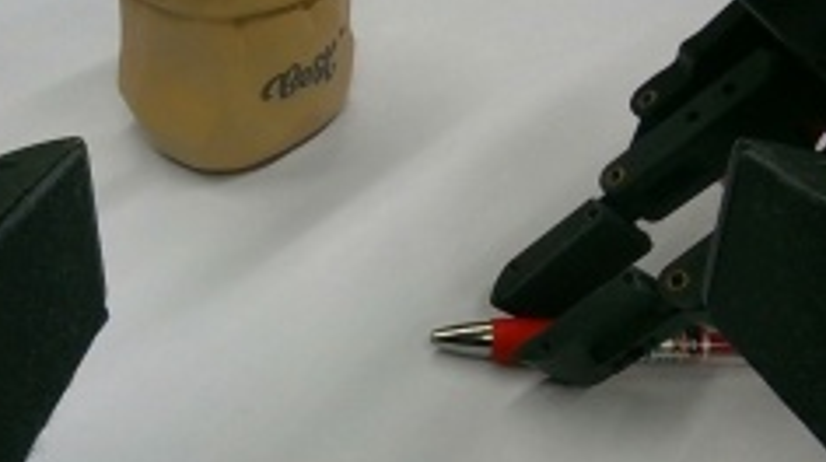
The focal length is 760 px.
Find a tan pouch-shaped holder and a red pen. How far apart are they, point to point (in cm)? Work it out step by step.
Tan pouch-shaped holder: at (236, 47), depth ~ 23.1 cm
Red pen: at (491, 341), depth ~ 20.6 cm
Offset in the image plane ~ 11.2 cm
Depth offset = 23.1 - 20.6 = 2.5 cm
Total distance = sqrt(offset in the image plane**2 + depth offset**2) = sqrt(11.2**2 + 2.5**2) = 11.5 cm
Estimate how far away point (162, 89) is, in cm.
24.7
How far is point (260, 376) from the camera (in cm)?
20.7
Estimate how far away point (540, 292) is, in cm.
20.9
